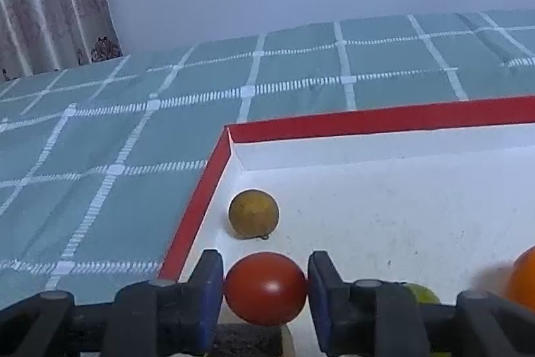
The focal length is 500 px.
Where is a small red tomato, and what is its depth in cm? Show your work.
Pixel: (267, 283)
Endpoints: (265, 252), (265, 325)
Apparent size = 325 - 252 = 73 px
Physical size ≈ 2.2 cm
Depth = focal length · physical size / apparent size = 500 · 2.2 / 73 = 15.1 cm
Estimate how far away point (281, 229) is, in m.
0.27
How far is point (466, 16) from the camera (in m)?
0.54
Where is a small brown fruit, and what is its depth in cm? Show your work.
Pixel: (252, 211)
Endpoints: (228, 214), (278, 214)
Apparent size = 278 - 228 = 50 px
Physical size ≈ 2.7 cm
Depth = focal length · physical size / apparent size = 500 · 2.7 / 50 = 27.0 cm
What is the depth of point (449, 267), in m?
0.22
